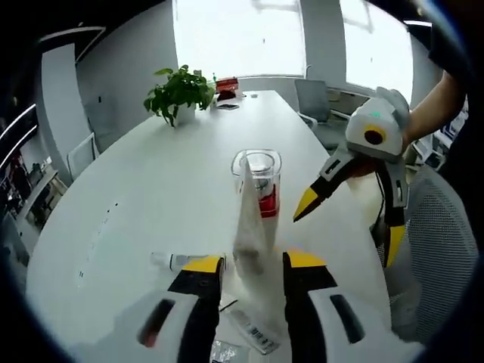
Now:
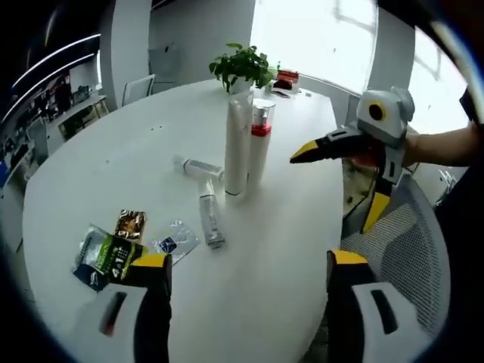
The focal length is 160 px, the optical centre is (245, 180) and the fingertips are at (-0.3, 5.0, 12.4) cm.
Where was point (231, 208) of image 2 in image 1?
[258, 292]
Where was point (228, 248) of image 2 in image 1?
[280, 344]
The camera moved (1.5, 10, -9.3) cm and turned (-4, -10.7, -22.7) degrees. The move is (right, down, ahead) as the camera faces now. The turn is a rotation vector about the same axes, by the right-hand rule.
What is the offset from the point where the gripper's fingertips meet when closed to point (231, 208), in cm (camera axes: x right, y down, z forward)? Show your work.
In image 1: (258, 292)
Lens distortion: too large to triangulate
Depth ≈ 28.1 cm
Right of the camera = (x - centre x) · depth / focal length = (231 - 245) · 28.1 / 160 = -2.5 cm
Down from the camera = (y - centre y) · depth / focal length = (208 - 180) · 28.1 / 160 = 4.9 cm
From the fingertips = (right, down, depth) - fingertips = (-2.5, 4.9, 28.1) - (-0.3, 5.0, 12.4) = (-2.2, -0.1, 15.7) cm
Between the fingers? no
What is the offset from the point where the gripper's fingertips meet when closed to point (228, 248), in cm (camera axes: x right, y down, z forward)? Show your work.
In image 1: (280, 344)
Lens distortion: too large to triangulate
Depth ≈ 22.6 cm
Right of the camera ≈ -2.7 cm
Down from the camera ≈ 10.2 cm
From the fingertips = (right, down, depth) - fingertips = (-2.7, 10.2, 22.6) - (-0.3, 5.0, 12.4) = (-2.4, 5.2, 10.2) cm
Between the fingers? no
